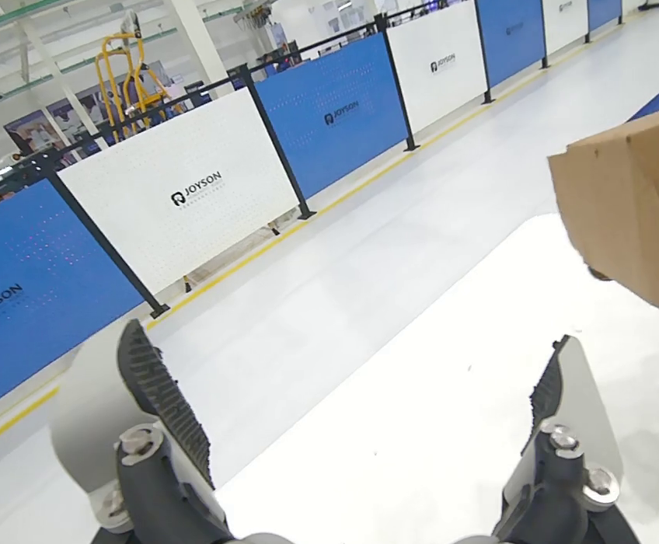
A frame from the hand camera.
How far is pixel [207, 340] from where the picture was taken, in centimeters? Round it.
222 centimeters
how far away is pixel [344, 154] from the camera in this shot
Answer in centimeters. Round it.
348 centimeters
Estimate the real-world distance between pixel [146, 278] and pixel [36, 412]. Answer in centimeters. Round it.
106 centimeters
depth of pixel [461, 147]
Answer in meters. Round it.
3.37 meters
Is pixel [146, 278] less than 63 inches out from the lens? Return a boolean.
false
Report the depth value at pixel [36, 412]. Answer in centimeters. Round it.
226 centimeters
